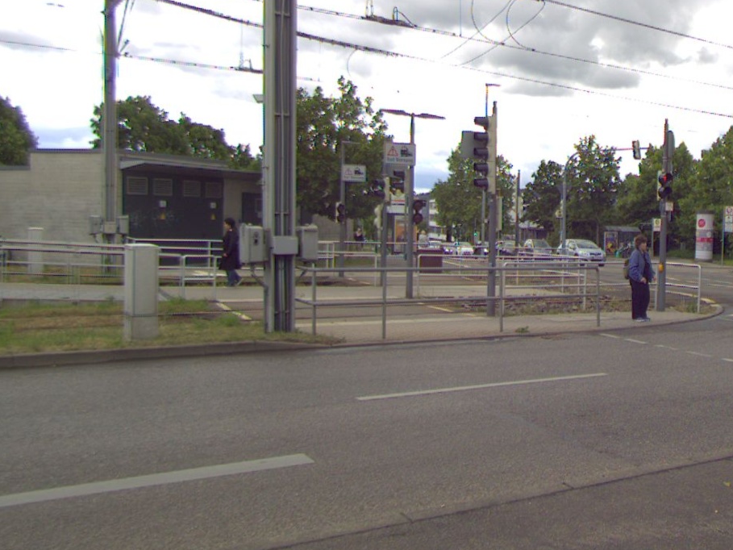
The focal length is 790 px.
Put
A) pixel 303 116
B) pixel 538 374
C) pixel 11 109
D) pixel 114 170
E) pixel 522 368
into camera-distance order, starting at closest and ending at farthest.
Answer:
pixel 538 374 < pixel 522 368 < pixel 114 170 < pixel 303 116 < pixel 11 109

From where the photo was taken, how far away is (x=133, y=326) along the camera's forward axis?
1100 cm

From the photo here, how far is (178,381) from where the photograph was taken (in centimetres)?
841

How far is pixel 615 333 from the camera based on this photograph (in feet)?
38.0

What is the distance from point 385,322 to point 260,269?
2205mm

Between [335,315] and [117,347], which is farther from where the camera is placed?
[335,315]

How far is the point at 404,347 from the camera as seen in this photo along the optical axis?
1034 centimetres

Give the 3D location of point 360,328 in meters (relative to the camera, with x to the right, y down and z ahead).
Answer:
(-0.05, 0.76, 12.02)

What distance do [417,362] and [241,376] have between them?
6.40 feet

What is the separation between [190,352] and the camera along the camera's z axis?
10202 mm

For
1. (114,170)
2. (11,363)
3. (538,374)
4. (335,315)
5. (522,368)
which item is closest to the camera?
(538,374)

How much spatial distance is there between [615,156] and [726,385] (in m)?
70.9

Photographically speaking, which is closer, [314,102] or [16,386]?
[16,386]

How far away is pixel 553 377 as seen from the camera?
811 cm

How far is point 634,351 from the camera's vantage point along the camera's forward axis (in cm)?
992

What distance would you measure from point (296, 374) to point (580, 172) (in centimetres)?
6958

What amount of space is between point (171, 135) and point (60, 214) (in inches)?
1004

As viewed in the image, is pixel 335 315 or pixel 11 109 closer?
pixel 335 315

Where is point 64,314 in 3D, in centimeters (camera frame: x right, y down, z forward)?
(-470, 60, 1404)

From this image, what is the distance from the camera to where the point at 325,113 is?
31628 mm

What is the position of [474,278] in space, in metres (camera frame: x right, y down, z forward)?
(3.21, 0.12, 23.43)

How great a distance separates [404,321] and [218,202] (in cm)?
2172

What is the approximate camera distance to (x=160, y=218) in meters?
30.9
